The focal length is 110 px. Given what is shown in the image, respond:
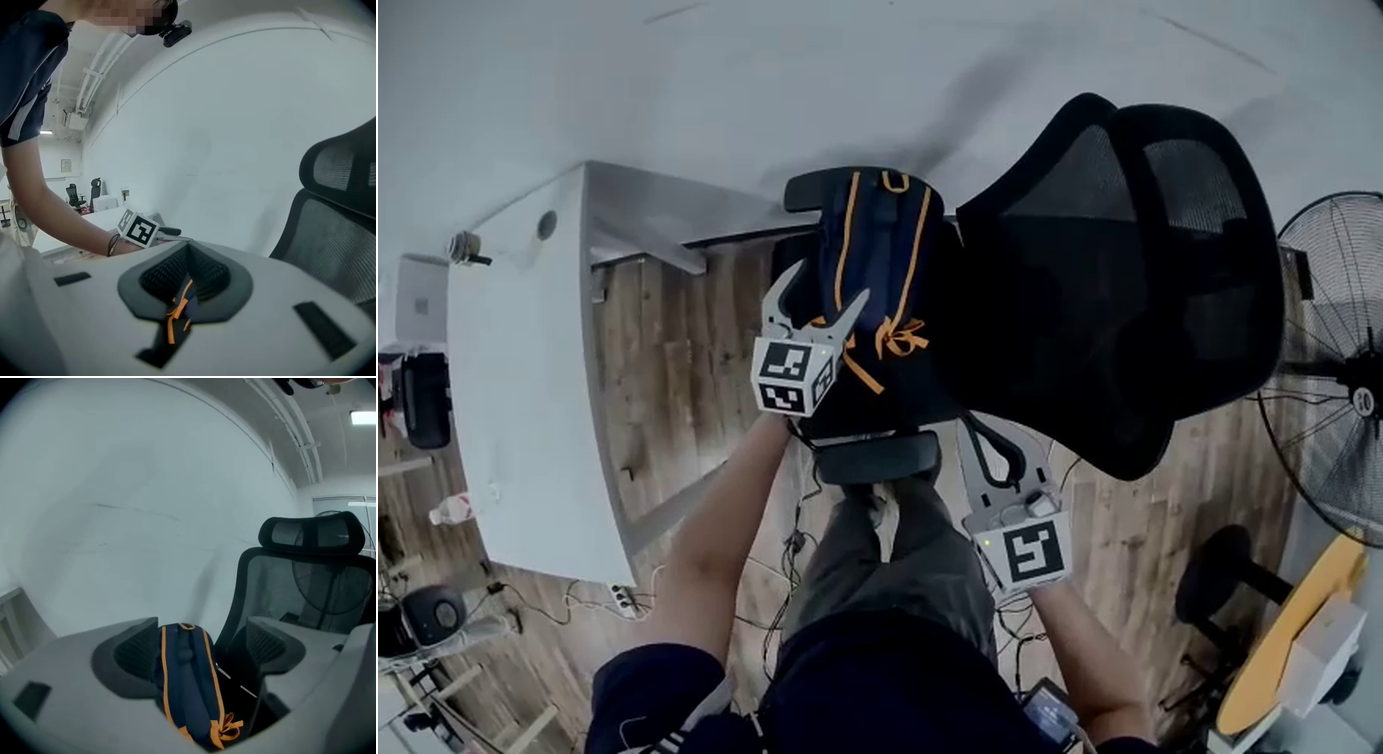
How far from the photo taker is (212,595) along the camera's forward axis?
0.58m

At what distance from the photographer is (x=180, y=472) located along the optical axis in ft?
1.31

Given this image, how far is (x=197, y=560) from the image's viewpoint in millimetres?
504

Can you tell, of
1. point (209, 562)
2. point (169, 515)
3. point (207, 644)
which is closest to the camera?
point (207, 644)

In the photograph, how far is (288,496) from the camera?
1040 millimetres

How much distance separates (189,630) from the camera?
328 millimetres

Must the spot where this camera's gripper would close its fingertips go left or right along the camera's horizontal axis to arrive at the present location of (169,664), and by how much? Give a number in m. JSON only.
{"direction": "left", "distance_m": 0.075}

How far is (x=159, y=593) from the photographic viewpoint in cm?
44.3

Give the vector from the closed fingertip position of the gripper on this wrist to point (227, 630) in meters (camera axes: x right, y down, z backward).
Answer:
(0.125, 0.196, -0.264)

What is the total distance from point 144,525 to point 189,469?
335 millimetres

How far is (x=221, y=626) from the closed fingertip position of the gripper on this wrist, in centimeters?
68.1

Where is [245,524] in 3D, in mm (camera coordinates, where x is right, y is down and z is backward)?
(372, -274, -637)

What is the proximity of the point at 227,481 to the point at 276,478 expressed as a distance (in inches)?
39.47

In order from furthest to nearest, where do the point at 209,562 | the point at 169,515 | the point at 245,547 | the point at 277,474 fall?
the point at 277,474
the point at 245,547
the point at 209,562
the point at 169,515

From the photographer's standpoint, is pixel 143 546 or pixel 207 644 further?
pixel 143 546

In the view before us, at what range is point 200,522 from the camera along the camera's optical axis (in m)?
0.48

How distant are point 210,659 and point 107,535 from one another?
0.51 meters

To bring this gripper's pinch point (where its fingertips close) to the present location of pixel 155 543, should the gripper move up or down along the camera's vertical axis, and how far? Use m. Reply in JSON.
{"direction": "up", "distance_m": 0.136}

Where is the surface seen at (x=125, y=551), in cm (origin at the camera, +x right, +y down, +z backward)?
(-22.0, -5.2, -36.4)

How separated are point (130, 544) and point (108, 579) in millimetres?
145

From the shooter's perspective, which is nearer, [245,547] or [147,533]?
[147,533]

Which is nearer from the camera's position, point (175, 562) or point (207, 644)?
point (207, 644)

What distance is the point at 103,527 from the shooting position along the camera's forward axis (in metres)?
0.32

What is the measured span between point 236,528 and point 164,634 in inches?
24.86

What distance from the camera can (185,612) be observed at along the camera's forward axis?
20.18 inches

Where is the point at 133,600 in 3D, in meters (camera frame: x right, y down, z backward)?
(-0.210, 0.132, -0.397)

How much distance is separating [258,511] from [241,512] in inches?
9.67
